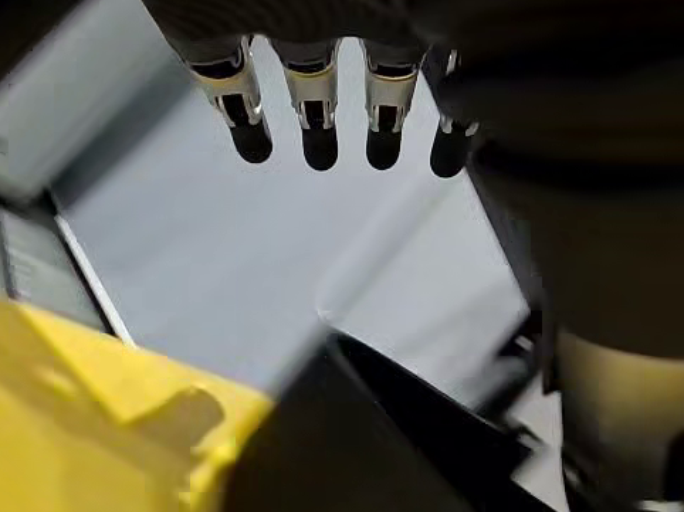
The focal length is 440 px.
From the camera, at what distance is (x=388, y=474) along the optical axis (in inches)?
4.99

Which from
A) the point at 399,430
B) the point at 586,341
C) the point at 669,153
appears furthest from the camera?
the point at 399,430

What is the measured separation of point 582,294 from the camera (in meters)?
0.070

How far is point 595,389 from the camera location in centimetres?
8.2

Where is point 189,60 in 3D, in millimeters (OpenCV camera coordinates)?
(-38, -49, 113)

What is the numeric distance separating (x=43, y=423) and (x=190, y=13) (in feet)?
0.547

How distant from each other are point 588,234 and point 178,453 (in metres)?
0.168

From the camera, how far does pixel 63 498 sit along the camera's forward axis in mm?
149

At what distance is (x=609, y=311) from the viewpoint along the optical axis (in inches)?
2.71

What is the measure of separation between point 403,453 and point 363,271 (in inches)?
35.54

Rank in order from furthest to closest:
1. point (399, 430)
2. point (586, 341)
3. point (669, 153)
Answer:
point (399, 430) → point (586, 341) → point (669, 153)

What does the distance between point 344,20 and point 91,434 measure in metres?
0.177

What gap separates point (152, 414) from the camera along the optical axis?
191 millimetres

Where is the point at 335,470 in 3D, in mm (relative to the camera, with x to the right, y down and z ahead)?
(-2, 66, 135)

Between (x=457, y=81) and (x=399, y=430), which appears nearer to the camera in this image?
(x=457, y=81)

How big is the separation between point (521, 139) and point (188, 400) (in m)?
0.192

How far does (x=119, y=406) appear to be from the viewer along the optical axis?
18.8 cm

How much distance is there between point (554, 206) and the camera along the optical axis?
0.062m

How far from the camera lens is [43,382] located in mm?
183

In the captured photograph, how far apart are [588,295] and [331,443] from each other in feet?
0.321

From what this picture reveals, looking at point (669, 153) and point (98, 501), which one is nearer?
point (669, 153)

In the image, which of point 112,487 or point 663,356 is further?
point 112,487

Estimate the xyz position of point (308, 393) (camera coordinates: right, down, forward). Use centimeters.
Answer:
(-1.1, 4.7, 15.1)
